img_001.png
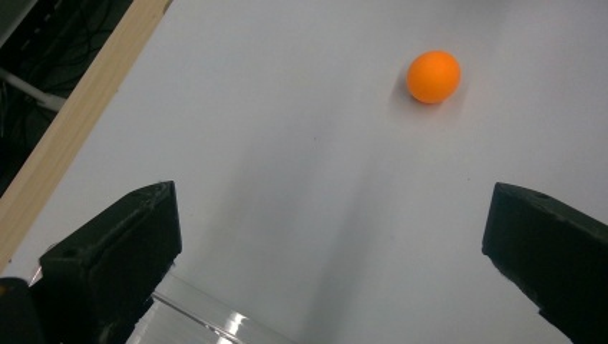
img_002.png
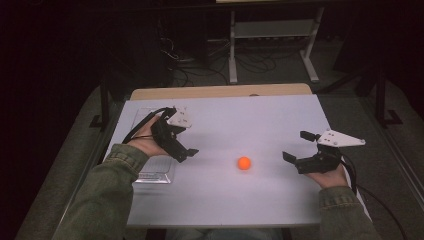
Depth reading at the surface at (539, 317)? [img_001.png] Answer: 19.9 centimeters
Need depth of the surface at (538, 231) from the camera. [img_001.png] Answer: 6.3 centimeters
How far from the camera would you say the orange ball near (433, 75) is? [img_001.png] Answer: 23.3 centimeters
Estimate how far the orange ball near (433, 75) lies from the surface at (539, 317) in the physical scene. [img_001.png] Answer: 17.8 centimeters
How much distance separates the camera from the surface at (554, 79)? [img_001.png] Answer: 24.8 centimeters
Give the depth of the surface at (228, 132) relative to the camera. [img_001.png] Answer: 30.0 centimeters
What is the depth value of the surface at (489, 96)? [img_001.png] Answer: 25.5 centimeters
